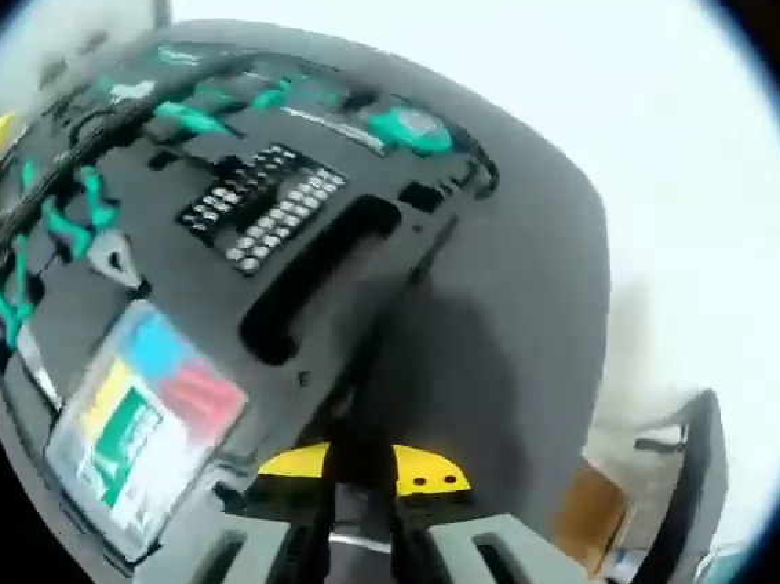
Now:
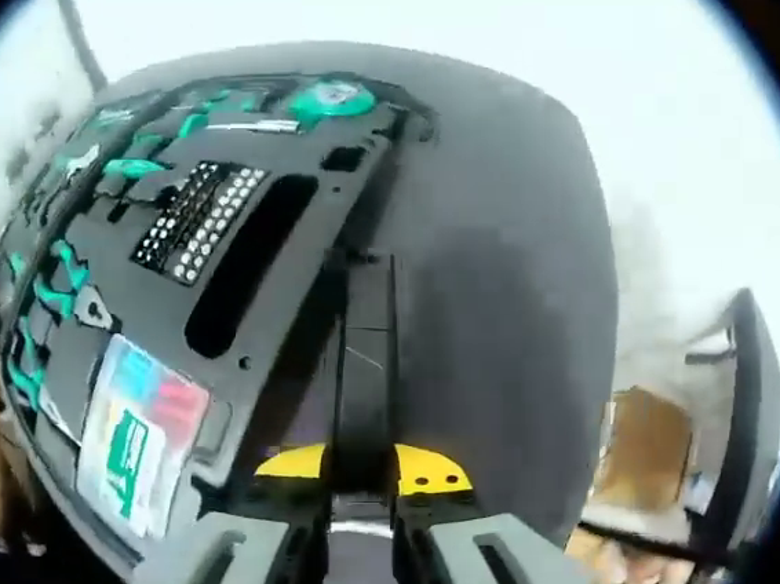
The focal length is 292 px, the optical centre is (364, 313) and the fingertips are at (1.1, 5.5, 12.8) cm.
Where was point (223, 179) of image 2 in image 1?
[295, 171]
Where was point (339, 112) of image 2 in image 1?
[420, 144]
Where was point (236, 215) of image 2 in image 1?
[312, 217]
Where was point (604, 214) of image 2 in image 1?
[607, 302]
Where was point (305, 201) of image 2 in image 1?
[383, 228]
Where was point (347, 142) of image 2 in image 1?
[424, 179]
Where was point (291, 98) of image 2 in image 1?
[372, 111]
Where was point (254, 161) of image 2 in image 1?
[333, 165]
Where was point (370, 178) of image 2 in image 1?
[444, 226]
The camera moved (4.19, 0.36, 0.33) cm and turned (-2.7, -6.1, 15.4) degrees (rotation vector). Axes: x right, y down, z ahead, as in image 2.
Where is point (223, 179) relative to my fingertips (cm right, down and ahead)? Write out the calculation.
Match in image 1: (295, 171)
Lens distortion: too large to triangulate
Depth by eye ≈ 15.1 cm
Right of the camera ≈ -8.7 cm
Down from the camera ≈ -8.3 cm
Offset = (right, down, depth) - fingertips = (-8.7, -8.3, 15.1) - (1.1, 5.5, 12.8) = (-9.8, -13.8, 2.3) cm
Between the fingers? no
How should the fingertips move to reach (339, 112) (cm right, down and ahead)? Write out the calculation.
Match in image 1: (420, 144)
Lens distortion: too large to triangulate
Depth by eye ≈ 16.8 cm
Right of the camera ≈ -1.8 cm
Down from the camera ≈ -14.1 cm
Offset = (right, down, depth) - fingertips = (-1.8, -14.1, 16.8) - (1.1, 5.5, 12.8) = (-2.9, -19.6, 4.0) cm
Between the fingers? no
